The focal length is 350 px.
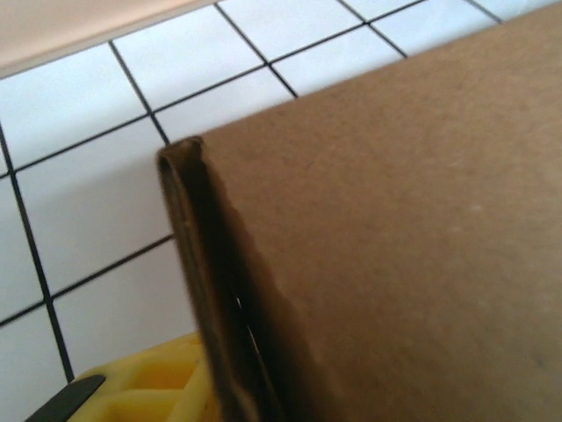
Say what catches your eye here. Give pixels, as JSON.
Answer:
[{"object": "doubled side wall", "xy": [202, 264]}]

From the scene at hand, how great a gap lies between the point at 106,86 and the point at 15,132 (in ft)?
0.23

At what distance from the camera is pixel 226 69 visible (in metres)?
0.28

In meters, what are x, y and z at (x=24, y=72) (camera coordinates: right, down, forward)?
(-0.206, -0.113, 0.278)

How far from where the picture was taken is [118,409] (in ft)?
0.19

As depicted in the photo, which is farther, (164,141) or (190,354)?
(164,141)

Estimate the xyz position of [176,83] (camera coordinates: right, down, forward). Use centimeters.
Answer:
(-8.0, -10.1, 26.8)

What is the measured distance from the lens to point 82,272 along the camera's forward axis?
0.649 ft

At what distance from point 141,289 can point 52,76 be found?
0.20 m

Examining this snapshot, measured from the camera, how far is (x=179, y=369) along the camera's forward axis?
0.07 metres

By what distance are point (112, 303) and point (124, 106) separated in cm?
14.8

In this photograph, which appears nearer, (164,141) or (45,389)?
(45,389)

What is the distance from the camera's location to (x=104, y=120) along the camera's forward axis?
251 millimetres

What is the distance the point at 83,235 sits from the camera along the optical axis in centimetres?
20.9

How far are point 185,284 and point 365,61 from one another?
0.22 m

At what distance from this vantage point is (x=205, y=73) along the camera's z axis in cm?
27.3

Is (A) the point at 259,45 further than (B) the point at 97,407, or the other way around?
(A) the point at 259,45

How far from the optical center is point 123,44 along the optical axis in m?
0.29
